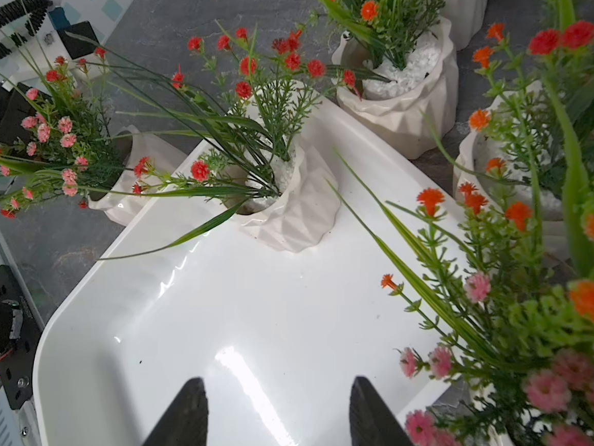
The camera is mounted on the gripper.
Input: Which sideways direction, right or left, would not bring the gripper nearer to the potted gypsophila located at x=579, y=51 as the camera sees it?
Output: left
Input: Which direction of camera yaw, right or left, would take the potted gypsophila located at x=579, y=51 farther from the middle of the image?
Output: left
